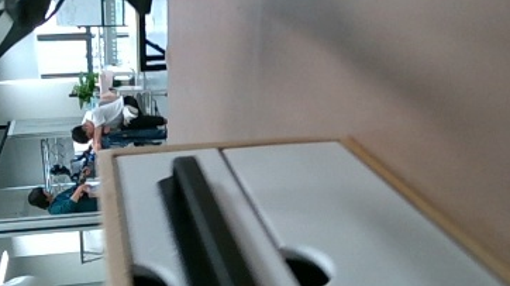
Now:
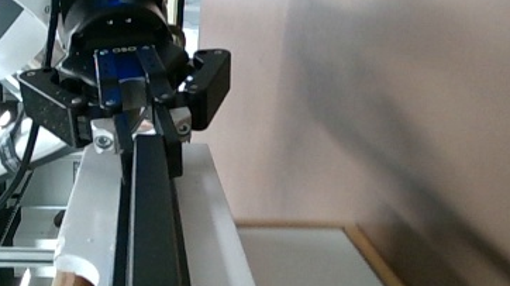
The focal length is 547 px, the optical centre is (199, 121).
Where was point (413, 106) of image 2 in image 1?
[396, 21]
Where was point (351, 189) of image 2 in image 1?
[342, 106]
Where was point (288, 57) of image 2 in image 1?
out of view
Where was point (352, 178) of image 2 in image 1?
[342, 96]
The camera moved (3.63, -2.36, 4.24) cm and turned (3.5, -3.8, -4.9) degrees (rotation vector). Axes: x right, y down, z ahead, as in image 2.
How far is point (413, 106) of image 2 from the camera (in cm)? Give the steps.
In image 1: (396, 21)
Lens distortion: small
Corrected for the turn = (396, 21) rotated by (-3.5, 3.8, 4.9) degrees = (443, 72)
Shift in y = 72 - 106 = -34 px
Pixels from centre = 72 - 121 = -49 px
Depth = (focal length × move down - pixels from centre × move ahead) / shift = (547 × (-2.36) - (-49) × 4.24) / (-34) = (-1290.92 - (-207.76)) / (-34) = -1083.16 / (-34) = 31.9 cm
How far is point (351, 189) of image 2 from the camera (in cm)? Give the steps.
In image 1: (342, 106)
Lens distortion: small
Corrected for the turn = (342, 106) rotated by (-3.5, 3.8, 4.9) degrees = (381, 154)
Shift in y = 154 - 189 = -35 px
Pixels from centre = 154 - 121 = 33 px
Depth = (focal length × move down - pixels from centre × move ahead) / shift = (547 × (-2.36) - 33 × 4.24) / (-35) = (-1290.92 - 139.92) / (-35) = -1430.84 / (-35) = 40.9 cm
